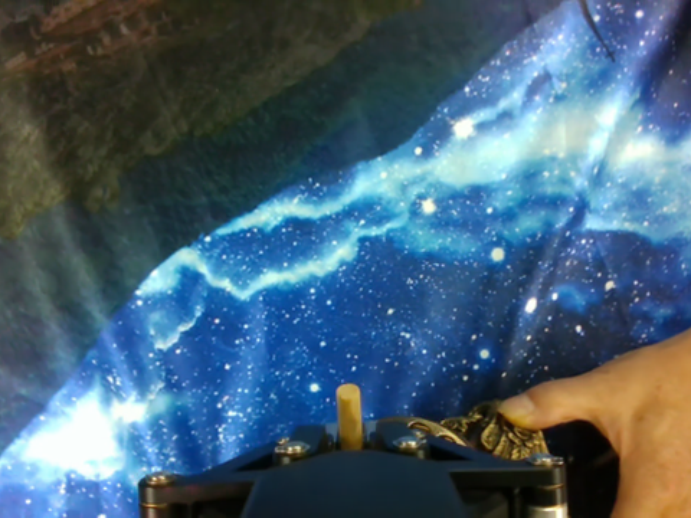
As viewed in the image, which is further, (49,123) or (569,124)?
(569,124)

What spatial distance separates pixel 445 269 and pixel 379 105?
10.0 cm

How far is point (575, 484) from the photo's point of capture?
38.1 cm

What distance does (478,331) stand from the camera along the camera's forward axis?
380 millimetres

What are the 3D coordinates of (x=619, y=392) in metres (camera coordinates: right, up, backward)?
(0.149, -0.073, -0.352)

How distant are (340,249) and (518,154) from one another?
118 mm

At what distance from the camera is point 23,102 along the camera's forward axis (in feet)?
1.108

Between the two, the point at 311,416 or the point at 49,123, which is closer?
the point at 49,123

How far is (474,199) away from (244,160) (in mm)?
132

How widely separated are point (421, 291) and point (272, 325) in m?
0.087

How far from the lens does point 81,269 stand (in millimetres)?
345

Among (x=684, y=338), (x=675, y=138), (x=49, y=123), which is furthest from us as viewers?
(x=675, y=138)

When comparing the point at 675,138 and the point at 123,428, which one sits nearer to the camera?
the point at 123,428

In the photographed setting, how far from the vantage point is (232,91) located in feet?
1.157

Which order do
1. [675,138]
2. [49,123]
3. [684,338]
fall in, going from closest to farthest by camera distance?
[49,123] → [684,338] → [675,138]

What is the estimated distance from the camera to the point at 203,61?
35.0 cm

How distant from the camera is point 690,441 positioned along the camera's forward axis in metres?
0.338

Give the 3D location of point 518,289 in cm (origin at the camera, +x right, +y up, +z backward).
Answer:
(10.1, -1.8, -37.6)

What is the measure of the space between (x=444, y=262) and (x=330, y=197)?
7.6 cm

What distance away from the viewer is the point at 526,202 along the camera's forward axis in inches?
14.87

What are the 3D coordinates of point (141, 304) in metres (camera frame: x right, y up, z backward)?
(-0.109, -0.024, -0.351)

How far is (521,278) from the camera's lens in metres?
0.376

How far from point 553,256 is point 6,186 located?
0.987 ft
